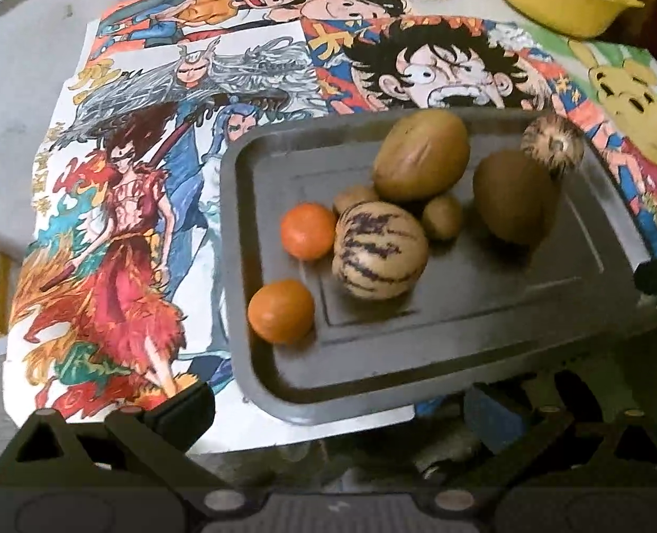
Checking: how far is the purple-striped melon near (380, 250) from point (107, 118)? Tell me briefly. Estimated: 26 centimetres.
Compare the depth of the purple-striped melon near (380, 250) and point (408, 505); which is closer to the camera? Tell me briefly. Looks like point (408, 505).
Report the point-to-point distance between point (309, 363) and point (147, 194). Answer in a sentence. I'd say 17 centimetres.
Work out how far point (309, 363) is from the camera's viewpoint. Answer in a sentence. It's 21 centimetres away.
